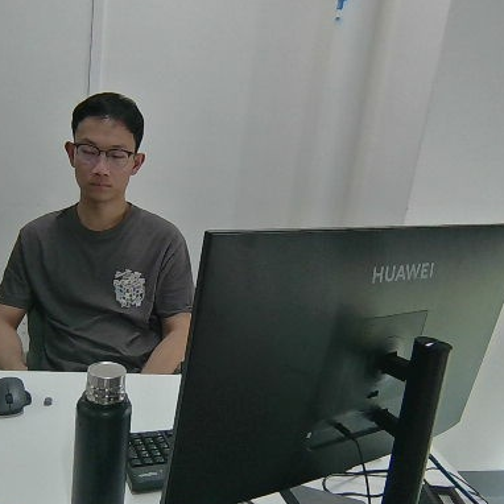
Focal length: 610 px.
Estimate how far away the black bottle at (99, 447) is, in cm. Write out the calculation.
True span ≈ 6.5 cm
Opposite edges: (74, 446), (125, 450)
Apparent span = √((125 − 74)² + (450 − 446)²) = 51 px
Depth = focal length × true span ÷ apparent span = 610 × 6.5 ÷ 51 = 77.7 cm
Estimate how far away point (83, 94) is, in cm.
222.8
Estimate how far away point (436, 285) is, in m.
0.727
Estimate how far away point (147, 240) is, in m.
1.597
